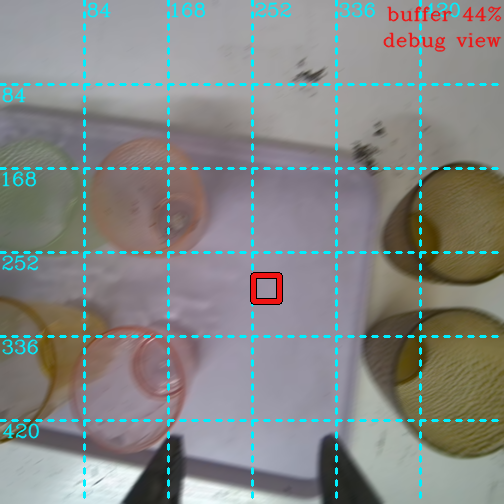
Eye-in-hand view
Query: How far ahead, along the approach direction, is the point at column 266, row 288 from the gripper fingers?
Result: Around 17.8 cm forward.
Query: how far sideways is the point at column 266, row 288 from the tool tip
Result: I'd say 1.6 cm to the right.
